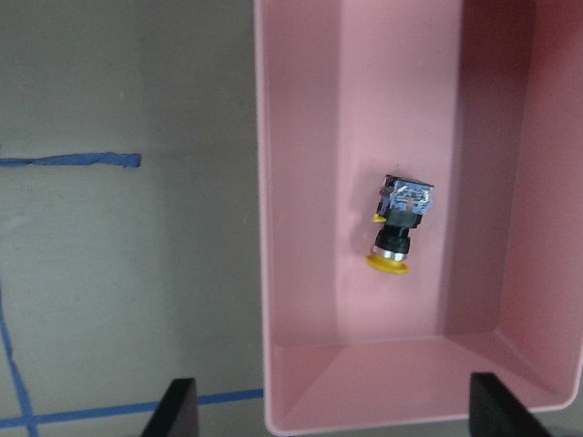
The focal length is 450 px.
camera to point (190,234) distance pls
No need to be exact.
384 millimeters
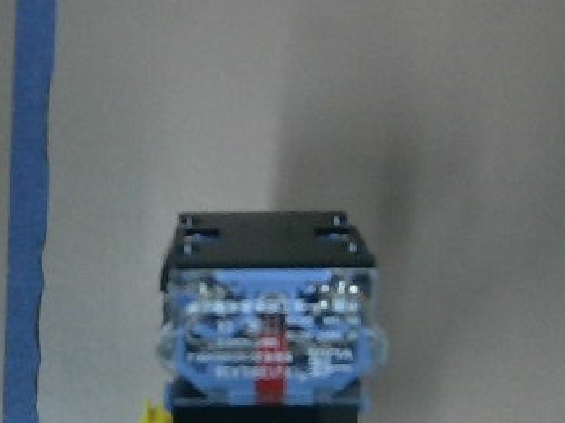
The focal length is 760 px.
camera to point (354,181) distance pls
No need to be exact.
189 millimeters
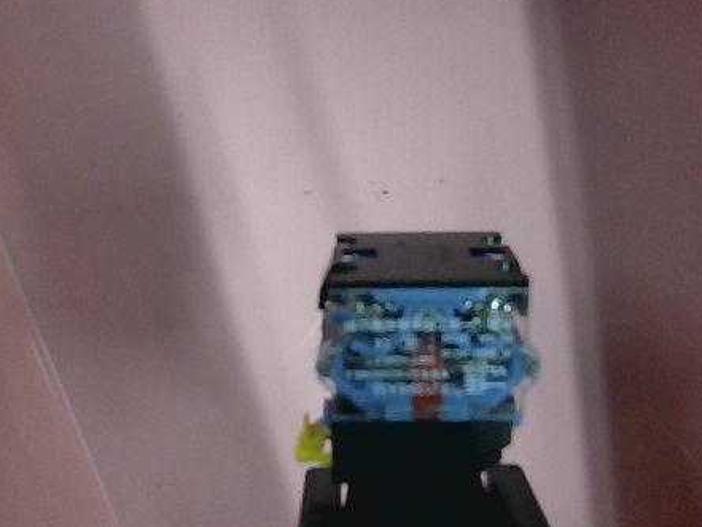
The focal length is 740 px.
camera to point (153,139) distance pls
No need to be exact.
198 millimeters
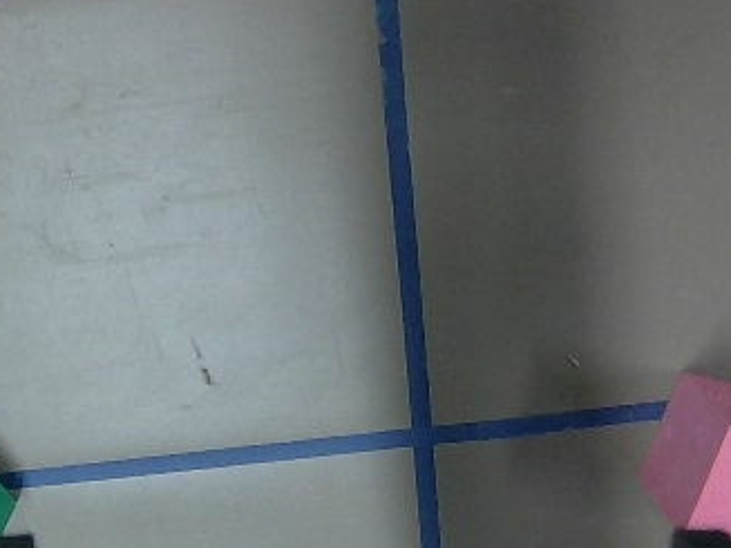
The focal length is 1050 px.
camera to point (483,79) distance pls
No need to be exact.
471 millimeters
